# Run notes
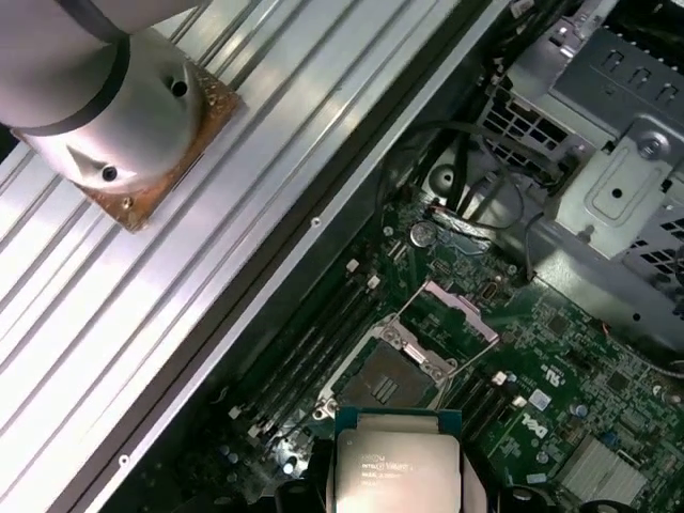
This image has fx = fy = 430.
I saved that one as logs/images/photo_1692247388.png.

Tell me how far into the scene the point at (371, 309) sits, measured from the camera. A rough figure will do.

330mm

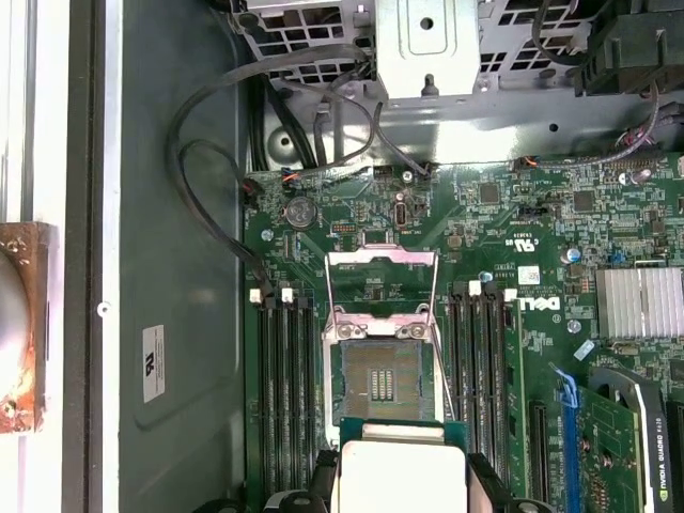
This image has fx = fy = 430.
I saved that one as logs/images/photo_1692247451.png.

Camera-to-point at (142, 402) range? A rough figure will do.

168mm

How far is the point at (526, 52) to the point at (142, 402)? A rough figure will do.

282mm

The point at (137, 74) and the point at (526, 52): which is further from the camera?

the point at (526, 52)

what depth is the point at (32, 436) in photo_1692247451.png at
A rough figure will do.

318mm

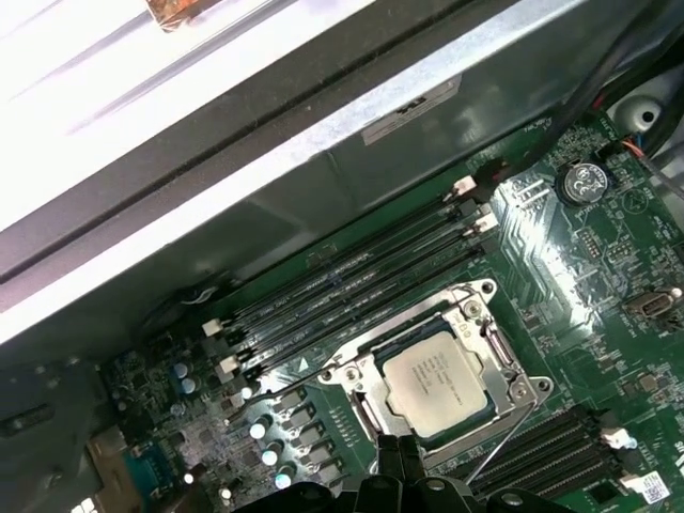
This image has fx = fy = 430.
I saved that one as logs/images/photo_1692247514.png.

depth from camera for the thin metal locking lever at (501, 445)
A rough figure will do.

207mm

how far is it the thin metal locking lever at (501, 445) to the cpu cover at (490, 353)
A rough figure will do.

45mm

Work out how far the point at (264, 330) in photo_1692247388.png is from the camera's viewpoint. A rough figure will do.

312mm

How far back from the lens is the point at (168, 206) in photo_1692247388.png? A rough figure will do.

384mm

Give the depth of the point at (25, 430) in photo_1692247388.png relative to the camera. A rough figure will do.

369mm

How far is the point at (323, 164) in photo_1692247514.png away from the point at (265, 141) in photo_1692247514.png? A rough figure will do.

44mm

